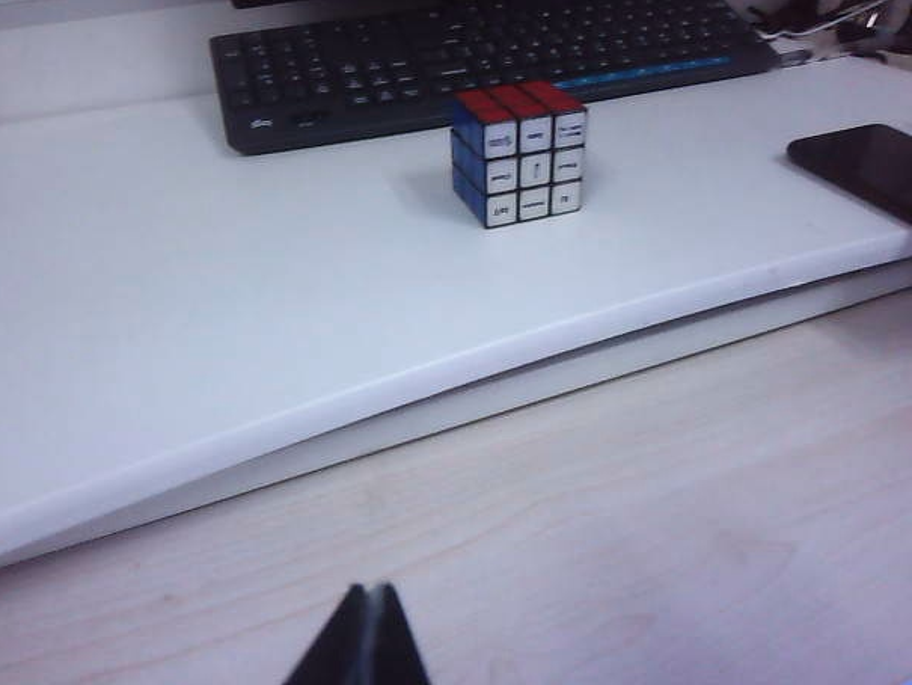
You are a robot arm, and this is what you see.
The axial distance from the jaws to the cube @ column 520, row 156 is 29 centimetres.
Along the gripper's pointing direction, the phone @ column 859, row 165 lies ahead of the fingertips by 32 centimetres.
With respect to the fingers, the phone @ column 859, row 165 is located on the right.
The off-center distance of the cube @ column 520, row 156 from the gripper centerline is 5 centimetres right.
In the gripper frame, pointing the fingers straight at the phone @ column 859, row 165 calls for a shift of 24 centimetres right and 3 centimetres down.
